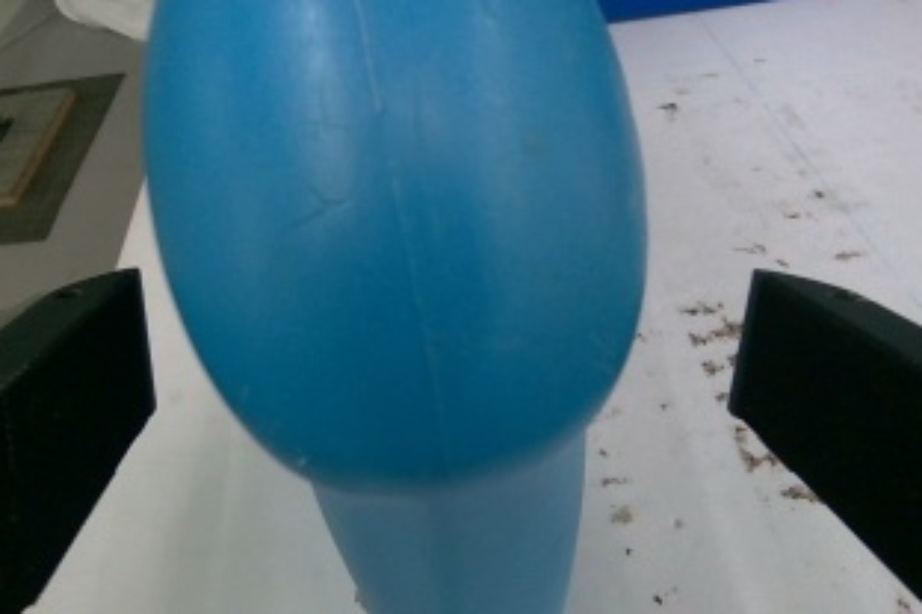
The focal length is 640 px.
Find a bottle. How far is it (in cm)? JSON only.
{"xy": [391, 202], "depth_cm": 5.2}
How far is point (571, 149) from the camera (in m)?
0.055
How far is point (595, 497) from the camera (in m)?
0.188
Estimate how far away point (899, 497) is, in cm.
7.1
